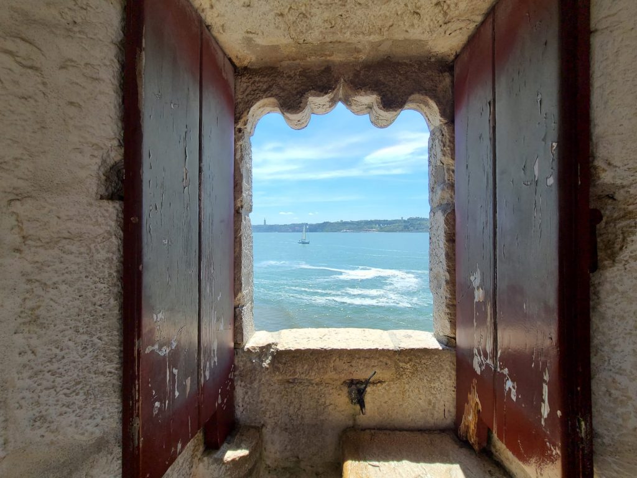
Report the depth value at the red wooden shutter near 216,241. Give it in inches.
I'd estimate 46.3 in.

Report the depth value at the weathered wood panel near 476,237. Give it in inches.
I'd estimate 44.3 in.

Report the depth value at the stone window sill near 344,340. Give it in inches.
I'd estimate 55.8 in.

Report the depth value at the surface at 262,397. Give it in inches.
I'd estimate 53.5 in.

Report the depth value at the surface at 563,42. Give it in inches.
I'd estimate 30.3 in.

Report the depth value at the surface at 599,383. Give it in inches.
I'd estimate 29.5 in.

